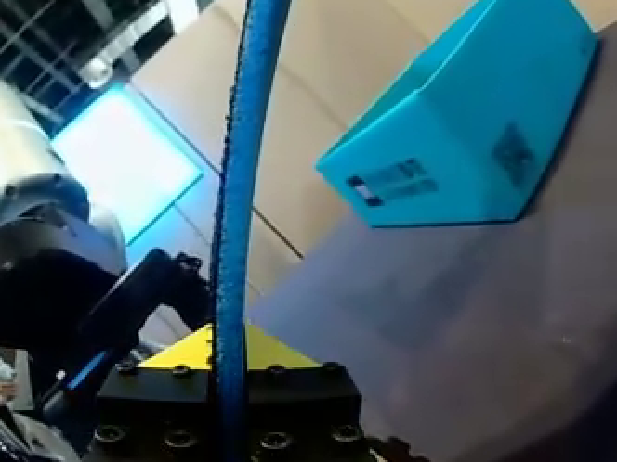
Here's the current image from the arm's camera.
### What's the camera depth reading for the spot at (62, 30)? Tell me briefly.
Somewhere near 4.594 m.

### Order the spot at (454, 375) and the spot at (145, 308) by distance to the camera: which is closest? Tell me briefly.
The spot at (145, 308) is the nearer one.

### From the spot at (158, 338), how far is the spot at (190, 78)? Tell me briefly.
Just about 1.422 m.

